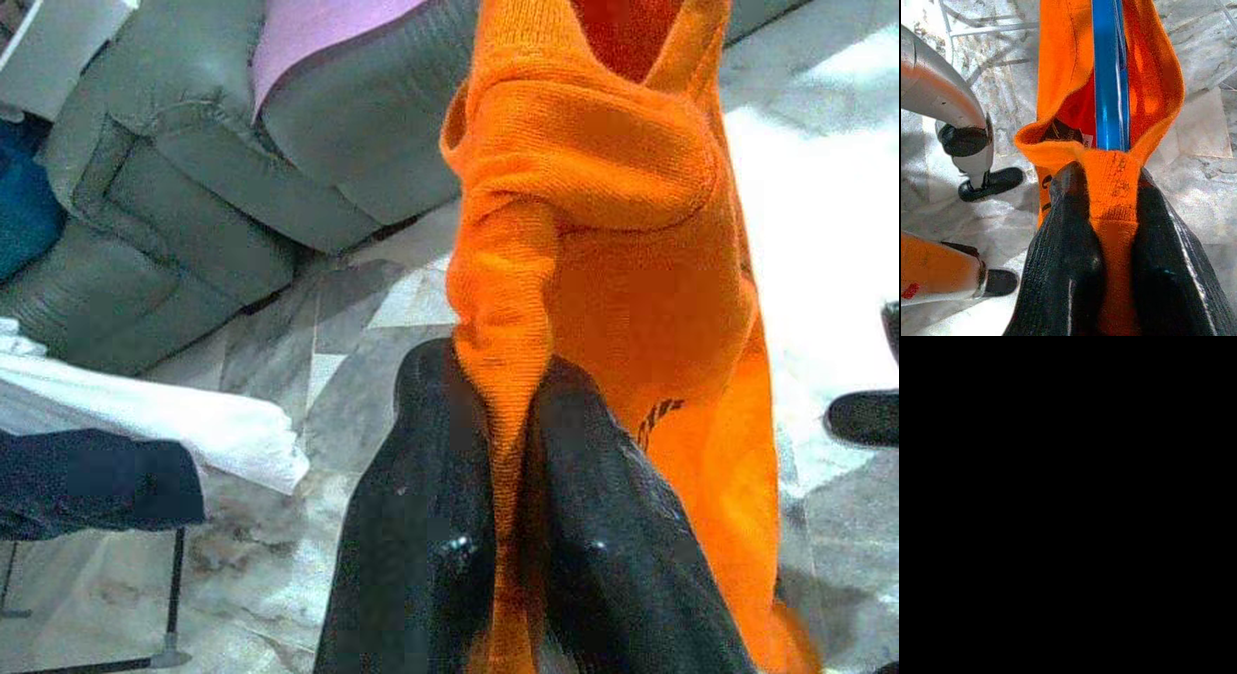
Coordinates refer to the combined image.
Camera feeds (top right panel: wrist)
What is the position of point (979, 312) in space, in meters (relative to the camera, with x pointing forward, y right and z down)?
(0.730, -0.224, 0.363)

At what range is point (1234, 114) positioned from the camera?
0.995 m

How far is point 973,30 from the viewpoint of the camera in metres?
1.004

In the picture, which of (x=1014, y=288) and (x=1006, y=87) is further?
(x=1006, y=87)

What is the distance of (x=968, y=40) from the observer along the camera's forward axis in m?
1.009

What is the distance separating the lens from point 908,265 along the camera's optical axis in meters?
0.301

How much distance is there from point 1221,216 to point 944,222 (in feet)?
2.697

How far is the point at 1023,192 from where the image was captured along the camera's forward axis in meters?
0.835

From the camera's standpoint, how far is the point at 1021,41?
1.029m

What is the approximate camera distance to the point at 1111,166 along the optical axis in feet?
0.215

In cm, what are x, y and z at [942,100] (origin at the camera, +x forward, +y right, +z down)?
(41.3, -18.0, -9.6)

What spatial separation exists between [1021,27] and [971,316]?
0.950 meters

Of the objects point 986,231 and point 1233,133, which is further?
point 1233,133

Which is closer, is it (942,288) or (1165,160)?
(942,288)

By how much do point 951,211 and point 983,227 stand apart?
3.94 inches

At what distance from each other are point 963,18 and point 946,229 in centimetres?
76.0

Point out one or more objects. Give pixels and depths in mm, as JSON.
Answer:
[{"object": "blue bar", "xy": [1106, 77], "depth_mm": 98}]

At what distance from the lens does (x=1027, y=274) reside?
0.193 ft
